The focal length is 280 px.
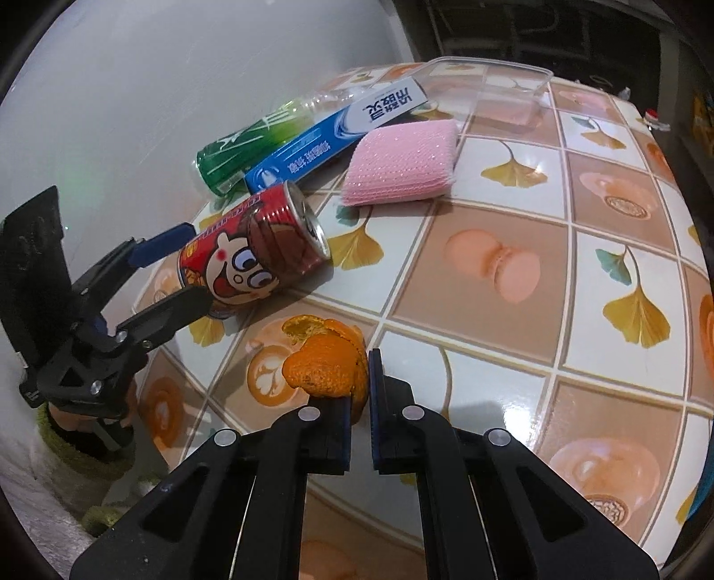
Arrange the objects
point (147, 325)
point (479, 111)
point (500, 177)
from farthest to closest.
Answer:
1. point (479, 111)
2. point (500, 177)
3. point (147, 325)

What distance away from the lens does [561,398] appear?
9.9 centimetres

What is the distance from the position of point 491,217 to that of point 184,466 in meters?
0.199

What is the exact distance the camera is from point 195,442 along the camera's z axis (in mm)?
152

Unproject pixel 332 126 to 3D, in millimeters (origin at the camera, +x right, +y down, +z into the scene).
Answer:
(-30, -153, 215)

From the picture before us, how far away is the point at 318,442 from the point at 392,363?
0.077 meters

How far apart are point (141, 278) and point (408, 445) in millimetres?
370

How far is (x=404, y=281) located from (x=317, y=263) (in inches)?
2.11

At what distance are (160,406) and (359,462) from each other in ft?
0.625

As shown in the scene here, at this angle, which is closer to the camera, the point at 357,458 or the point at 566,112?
the point at 357,458

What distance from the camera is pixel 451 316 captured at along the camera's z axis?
0.466 feet

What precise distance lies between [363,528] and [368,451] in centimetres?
4.2

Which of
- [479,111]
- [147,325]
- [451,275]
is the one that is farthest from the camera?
[479,111]

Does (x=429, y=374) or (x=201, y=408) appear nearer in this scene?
(x=429, y=374)

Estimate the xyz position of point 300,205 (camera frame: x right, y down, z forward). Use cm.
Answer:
(-4.0, -5.4, 15.8)

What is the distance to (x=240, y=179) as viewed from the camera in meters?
0.273

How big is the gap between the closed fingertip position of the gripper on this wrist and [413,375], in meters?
0.024

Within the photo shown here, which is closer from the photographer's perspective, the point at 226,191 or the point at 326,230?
the point at 326,230

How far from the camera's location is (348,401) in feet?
0.278

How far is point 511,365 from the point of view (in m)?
0.117

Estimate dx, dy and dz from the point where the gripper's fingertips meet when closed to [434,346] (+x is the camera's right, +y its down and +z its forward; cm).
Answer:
(3.4, -1.0, 0.8)

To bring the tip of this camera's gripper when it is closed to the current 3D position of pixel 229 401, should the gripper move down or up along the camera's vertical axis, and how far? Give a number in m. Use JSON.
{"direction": "down", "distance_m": 0.036}

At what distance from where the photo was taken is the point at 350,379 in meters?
0.090

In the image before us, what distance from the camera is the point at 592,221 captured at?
13.4 cm

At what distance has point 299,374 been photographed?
8.8cm

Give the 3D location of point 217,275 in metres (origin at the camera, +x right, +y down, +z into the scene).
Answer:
(-0.088, -0.011, 0.148)

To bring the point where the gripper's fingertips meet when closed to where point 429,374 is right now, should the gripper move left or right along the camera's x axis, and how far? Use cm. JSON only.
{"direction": "right", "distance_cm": 3.1}
